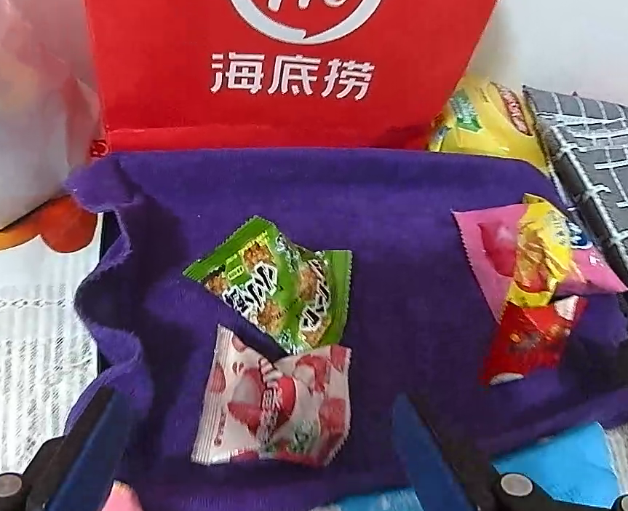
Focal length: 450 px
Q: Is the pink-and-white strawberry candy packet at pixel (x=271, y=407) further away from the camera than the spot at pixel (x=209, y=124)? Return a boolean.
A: false
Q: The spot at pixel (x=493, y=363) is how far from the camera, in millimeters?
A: 247 millimeters from the camera.
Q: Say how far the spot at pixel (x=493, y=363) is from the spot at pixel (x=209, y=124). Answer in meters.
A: Roughly 0.22 meters in a straight line.
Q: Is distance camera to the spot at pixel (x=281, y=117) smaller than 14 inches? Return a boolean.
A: true
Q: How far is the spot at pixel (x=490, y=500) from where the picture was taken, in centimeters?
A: Its depth is about 7 centimeters.
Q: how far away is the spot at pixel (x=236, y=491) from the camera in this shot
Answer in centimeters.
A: It's roughly 17 centimeters from the lens.
